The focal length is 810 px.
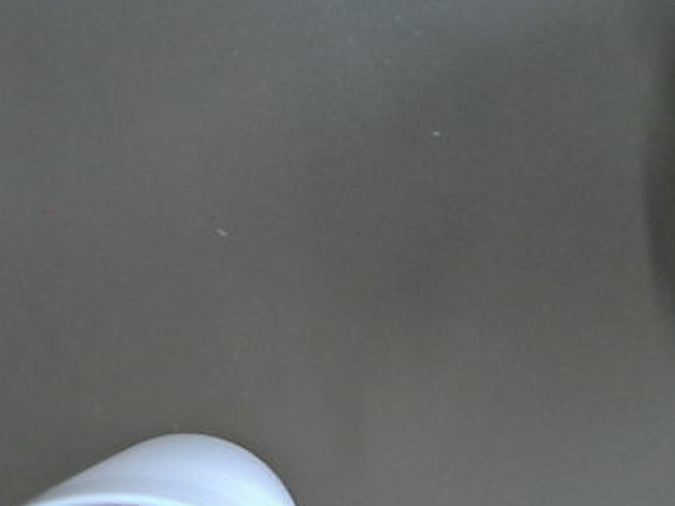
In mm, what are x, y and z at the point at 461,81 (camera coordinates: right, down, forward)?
(31, -43, 204)

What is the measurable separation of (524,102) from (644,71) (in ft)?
0.099

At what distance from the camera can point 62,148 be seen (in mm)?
201

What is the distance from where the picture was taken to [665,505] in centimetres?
20.8

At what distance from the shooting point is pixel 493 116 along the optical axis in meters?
0.205

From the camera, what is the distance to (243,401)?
20.3 cm

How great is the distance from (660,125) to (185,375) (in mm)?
133

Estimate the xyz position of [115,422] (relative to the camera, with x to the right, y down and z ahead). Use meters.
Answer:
(-0.056, 0.043, 0.202)

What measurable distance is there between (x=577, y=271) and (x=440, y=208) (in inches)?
1.47

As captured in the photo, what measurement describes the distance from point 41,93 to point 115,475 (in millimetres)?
96

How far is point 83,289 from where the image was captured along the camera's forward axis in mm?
201

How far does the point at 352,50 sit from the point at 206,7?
38 millimetres

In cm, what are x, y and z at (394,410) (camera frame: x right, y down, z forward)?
(1.4, 3.9, 20.5)

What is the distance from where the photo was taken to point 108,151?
20.1 cm

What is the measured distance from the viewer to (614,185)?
0.676 ft

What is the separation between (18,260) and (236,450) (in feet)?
0.238

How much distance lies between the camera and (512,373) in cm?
20.6

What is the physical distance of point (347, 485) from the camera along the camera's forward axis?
8.05 inches
